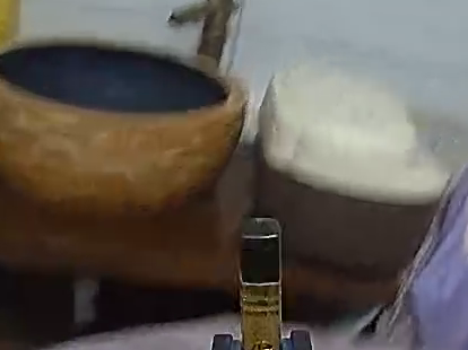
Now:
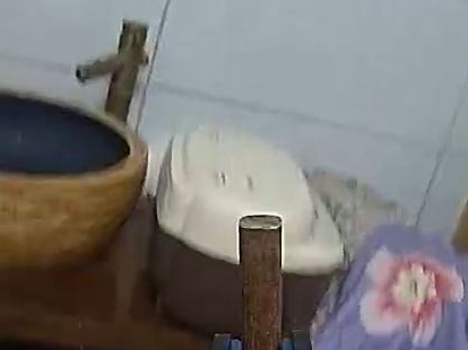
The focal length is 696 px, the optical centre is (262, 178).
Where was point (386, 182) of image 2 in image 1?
out of view
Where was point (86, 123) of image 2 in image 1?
[179, 70]
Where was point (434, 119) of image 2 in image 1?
out of view
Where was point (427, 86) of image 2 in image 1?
out of view
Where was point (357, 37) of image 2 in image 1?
out of view
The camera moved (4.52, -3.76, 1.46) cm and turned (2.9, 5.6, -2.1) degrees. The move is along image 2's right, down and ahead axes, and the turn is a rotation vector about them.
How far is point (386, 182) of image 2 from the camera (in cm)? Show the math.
Match in image 1: out of view, so can't triangulate
Depth ≈ 135.1 cm
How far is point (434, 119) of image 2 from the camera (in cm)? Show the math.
Match in image 1: out of view, so can't triangulate
Depth ≈ 132.2 cm
